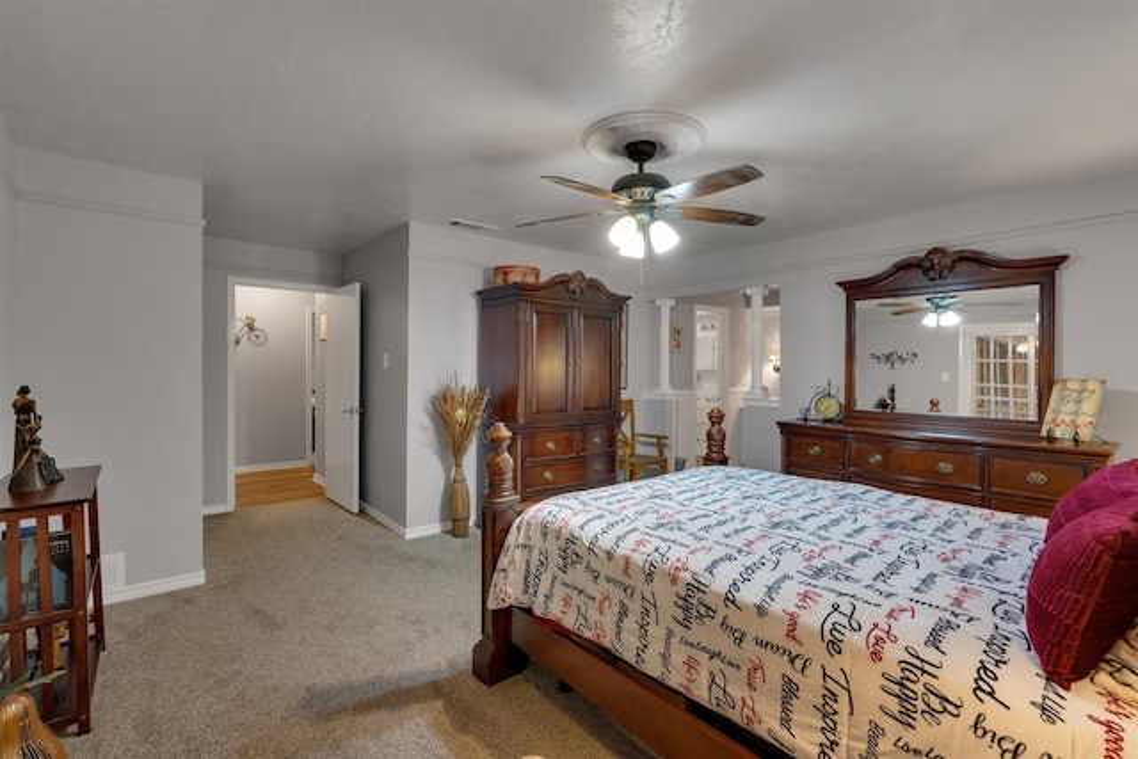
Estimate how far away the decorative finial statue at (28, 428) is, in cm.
202.5
